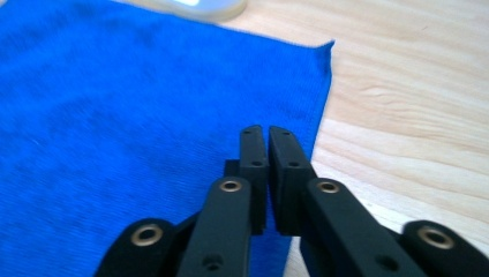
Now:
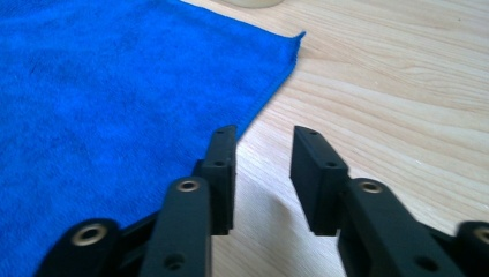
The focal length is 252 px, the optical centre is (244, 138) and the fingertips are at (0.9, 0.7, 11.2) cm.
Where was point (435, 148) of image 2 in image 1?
[387, 185]
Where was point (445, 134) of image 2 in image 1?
[400, 168]
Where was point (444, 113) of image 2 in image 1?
[401, 142]
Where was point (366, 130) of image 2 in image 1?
[318, 169]
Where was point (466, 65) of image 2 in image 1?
[428, 82]
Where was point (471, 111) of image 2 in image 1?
[428, 138]
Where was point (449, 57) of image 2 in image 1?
[411, 73]
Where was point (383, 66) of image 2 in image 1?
[342, 88]
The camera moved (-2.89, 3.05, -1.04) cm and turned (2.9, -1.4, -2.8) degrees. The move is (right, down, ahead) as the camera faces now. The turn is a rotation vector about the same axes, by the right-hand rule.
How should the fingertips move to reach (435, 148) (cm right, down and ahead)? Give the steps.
Match in image 1: (387, 185)
Lens distortion: small
Corrected for the turn = (387, 185) rotated by (-2.9, 1.4, 2.8) degrees = (394, 206)
Parallax in y = 206 - 148 = 58 px
Pixels from centre = 206 - 138 = 68 px
Depth = (focal length * move down - pixels from centre * move ahead) / parallax = (252 * 3.05 - 68 * (-1.04)) / 58 = (768.6 - (-70.72)) / 58 = 839.32 / 58 = 14.5 cm
Right of the camera: about 11.2 cm
Down from the camera: about 0.6 cm
Offset = (right, down, depth) - fingertips = (11.2, 0.6, 14.5) - (0.9, 0.7, 11.2) = (10.3, -0.1, 3.3) cm
Would the fingertips close on that exact spot? no
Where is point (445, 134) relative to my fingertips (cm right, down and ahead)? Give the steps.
Match in image 1: (400, 168)
Lens distortion: small
Corrected for the turn = (400, 168) rotated by (-2.9, 1.4, 2.8) degrees = (408, 190)
Parallax in y = 190 - 134 = 56 px
Pixels from centre = 190 - 138 = 52 px
Depth = (focal length * move down - pixels from centre * move ahead) / parallax = (252 * 3.05 - 52 * (-1.04)) / 56 = (768.6 - (-54.08)) / 56 = 822.68 / 56 = 14.7 cm
Right of the camera: about 11.9 cm
Down from the camera: about -0.2 cm
Offset = (right, down, depth) - fingertips = (11.9, -0.2, 14.7) - (0.9, 0.7, 11.2) = (11.0, -0.9, 3.5) cm
Would the fingertips close on that exact spot? no
